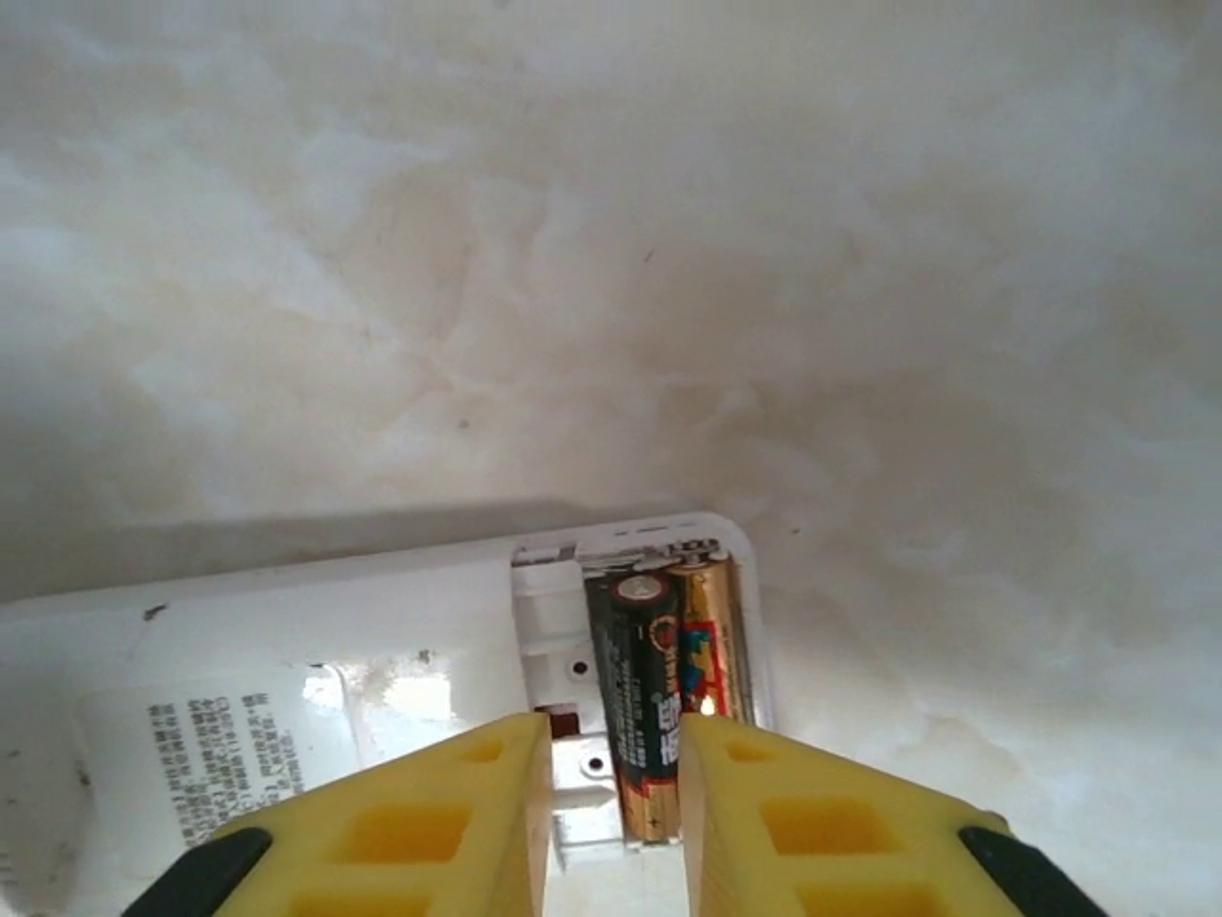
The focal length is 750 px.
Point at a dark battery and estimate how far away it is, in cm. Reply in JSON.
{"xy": [634, 606], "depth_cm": 10.9}
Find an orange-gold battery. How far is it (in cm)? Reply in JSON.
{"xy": [711, 644], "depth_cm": 11.1}
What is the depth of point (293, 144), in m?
0.11
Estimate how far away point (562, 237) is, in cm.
11.5
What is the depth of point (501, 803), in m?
0.07
